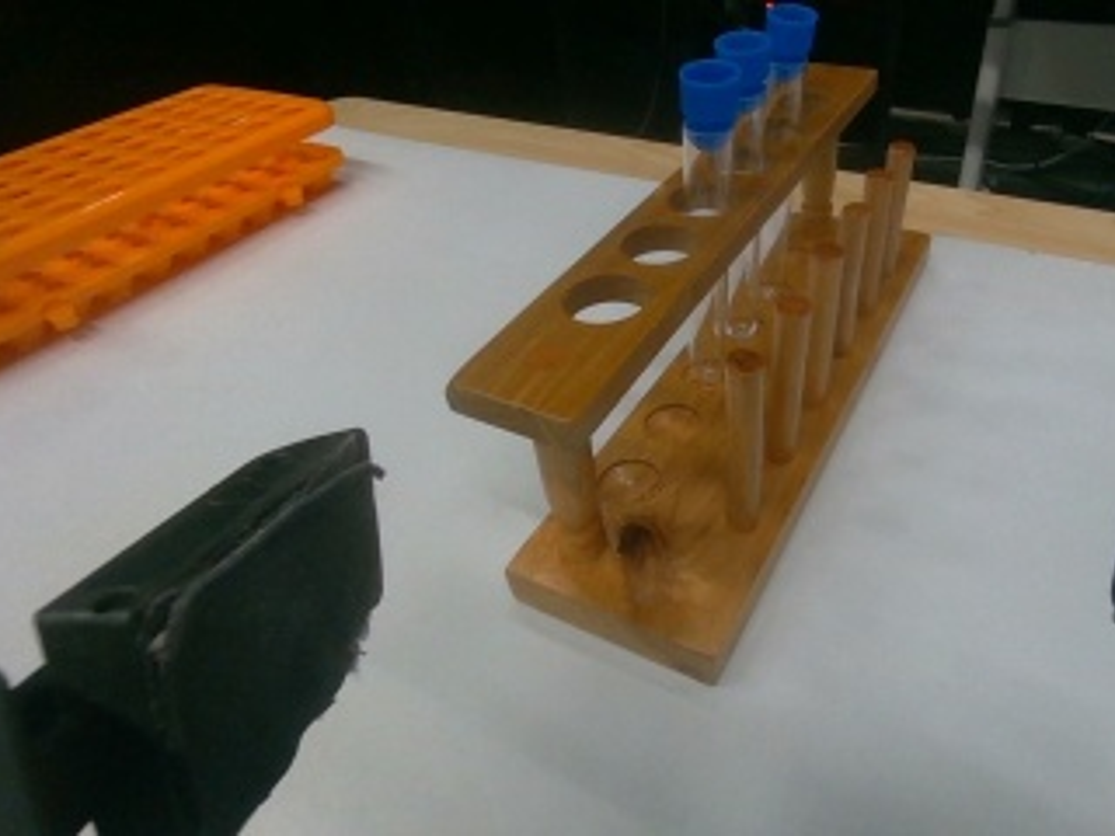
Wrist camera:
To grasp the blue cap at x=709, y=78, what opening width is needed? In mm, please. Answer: 15 mm
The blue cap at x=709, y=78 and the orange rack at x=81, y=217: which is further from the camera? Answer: The orange rack
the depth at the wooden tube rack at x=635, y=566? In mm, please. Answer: 216 mm
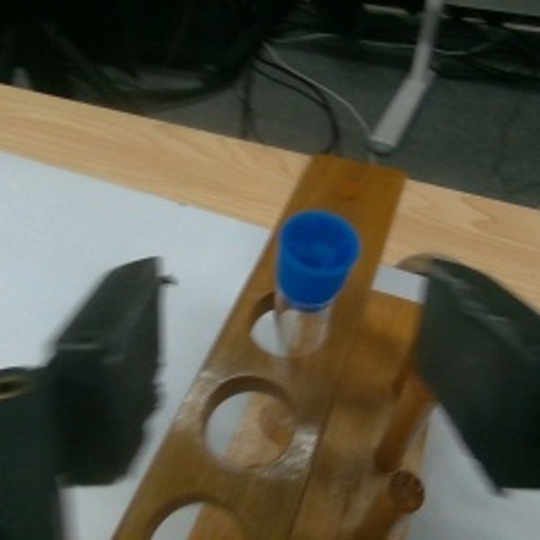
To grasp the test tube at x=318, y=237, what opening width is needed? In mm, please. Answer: 13 mm
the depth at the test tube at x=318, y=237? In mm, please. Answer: 102 mm
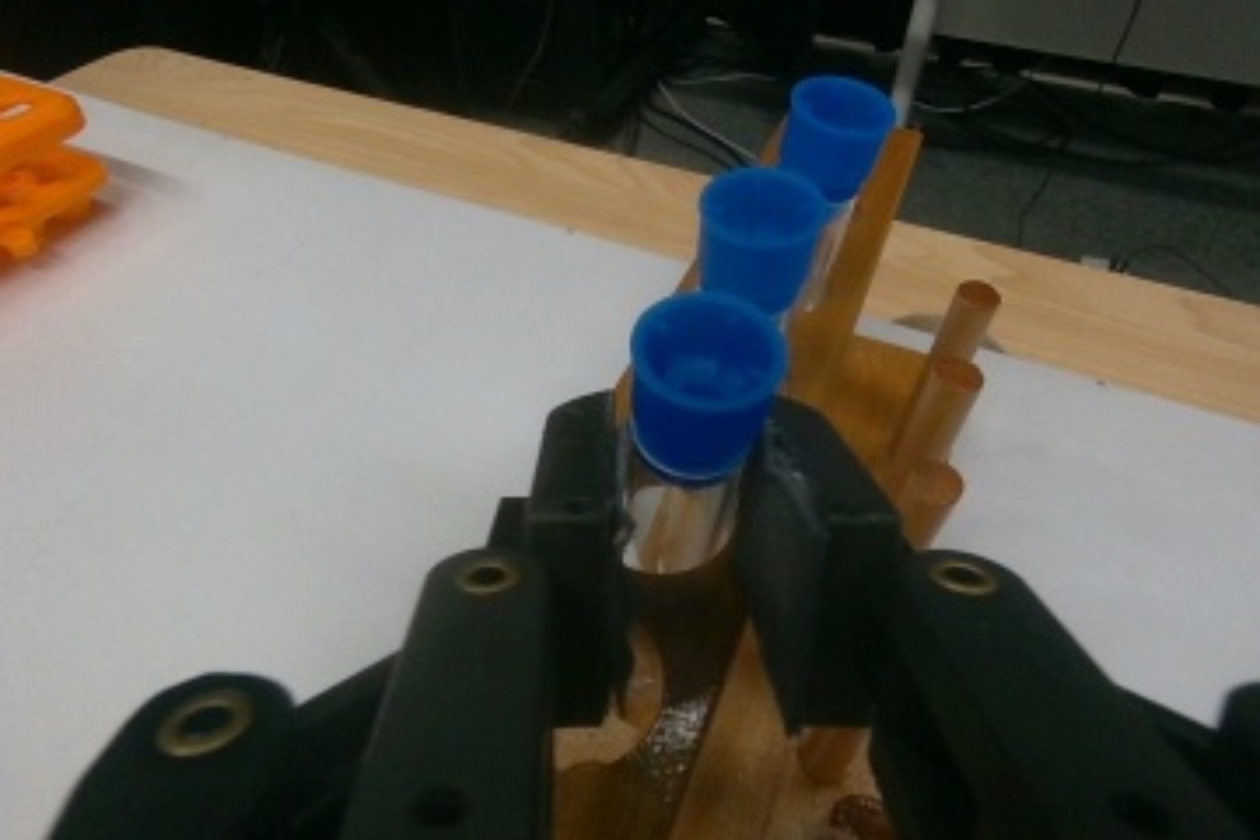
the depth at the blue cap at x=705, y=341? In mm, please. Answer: 75 mm
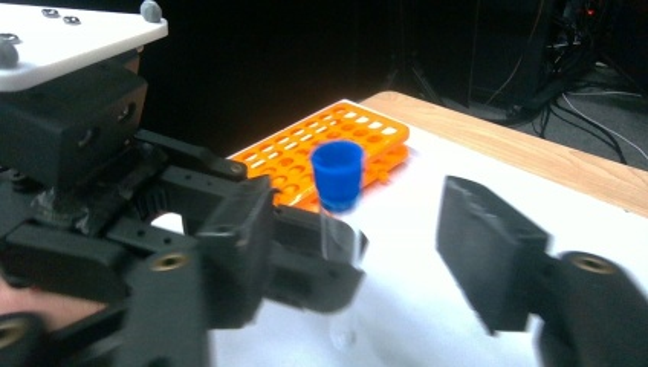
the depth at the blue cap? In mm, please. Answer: 102 mm
